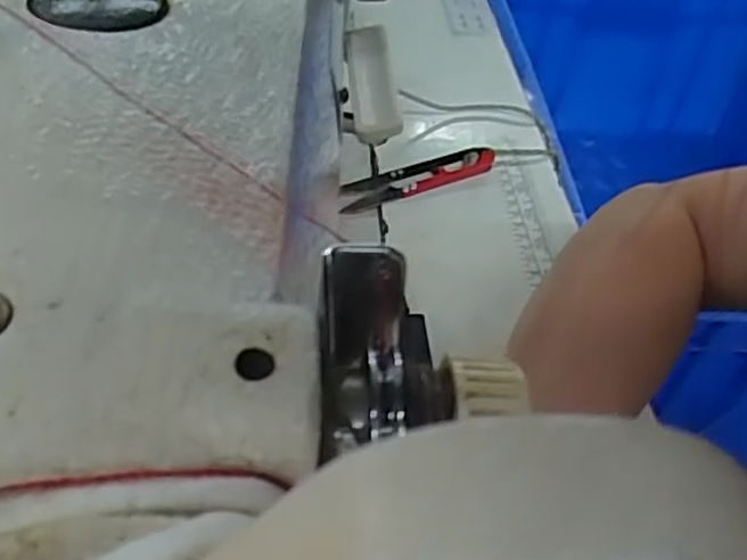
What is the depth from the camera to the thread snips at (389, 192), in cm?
44.5
